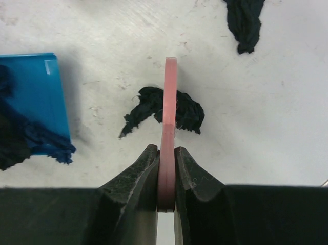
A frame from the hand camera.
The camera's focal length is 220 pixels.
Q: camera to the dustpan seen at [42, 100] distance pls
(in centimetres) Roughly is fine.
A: ~26 centimetres.
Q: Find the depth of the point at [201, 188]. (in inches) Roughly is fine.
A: ~3 inches.
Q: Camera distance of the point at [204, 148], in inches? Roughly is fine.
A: ~13 inches.
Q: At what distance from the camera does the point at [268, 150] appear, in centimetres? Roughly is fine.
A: ~33 centimetres.
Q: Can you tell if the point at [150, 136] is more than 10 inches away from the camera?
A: Yes.
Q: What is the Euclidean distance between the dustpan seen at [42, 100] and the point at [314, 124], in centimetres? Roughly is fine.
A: ~37 centimetres.
